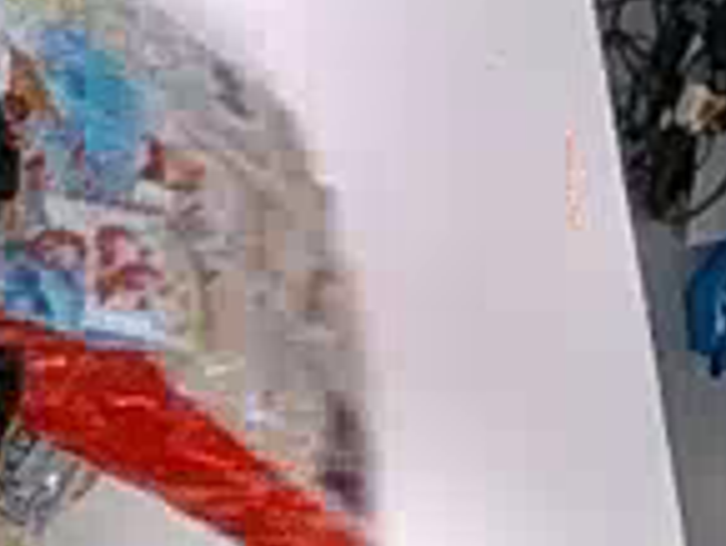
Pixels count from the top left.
checking depth order, point <408, 77> or point <558, 463> nearer the camera? Answer in a sentence. Checking point <408, 77> against point <558, 463>, the one with less depth is point <408, 77>.
checking depth order, point <468, 303> or point <383, 167> nearer the camera? Answer in a sentence. Checking point <468, 303> against point <383, 167>, the one with less depth is point <383, 167>.
checking depth order, point <523, 458> or point <413, 383> nearer the camera? Answer in a sentence. Checking point <523, 458> against point <413, 383>, the one with less depth is point <413, 383>.
